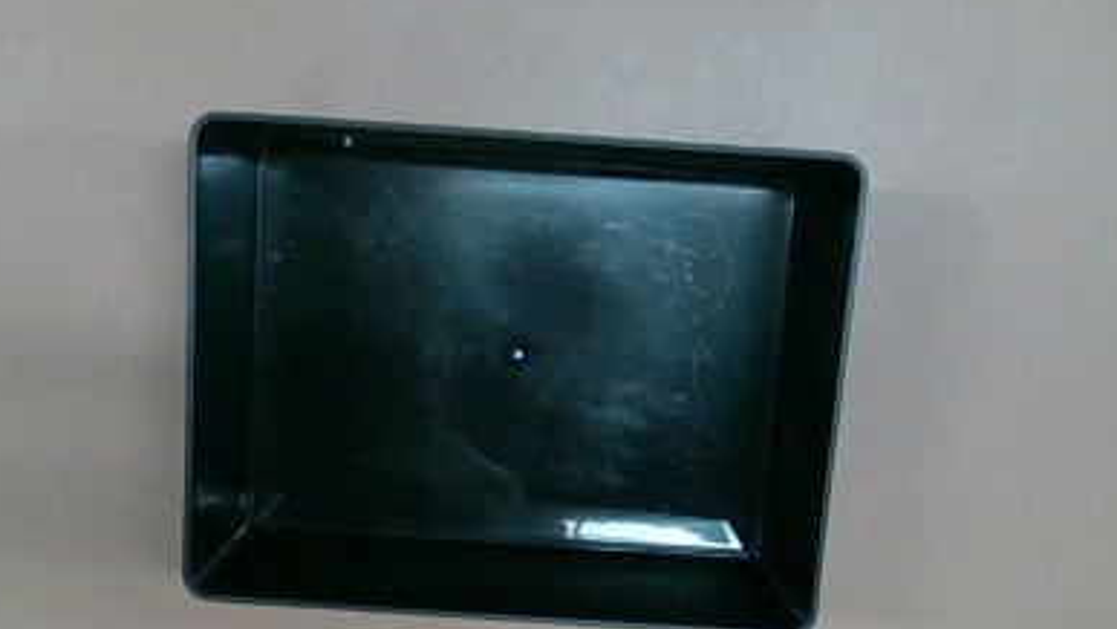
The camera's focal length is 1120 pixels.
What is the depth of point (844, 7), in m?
0.61
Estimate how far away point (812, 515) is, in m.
0.59
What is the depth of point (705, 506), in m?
0.66
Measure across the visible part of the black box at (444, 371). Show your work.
Real size ≈ 33.2 cm
Opposite edges: (189, 354), (837, 398)
Size in the image = √((837 - 189)² + (398 - 354)²) = 649 px
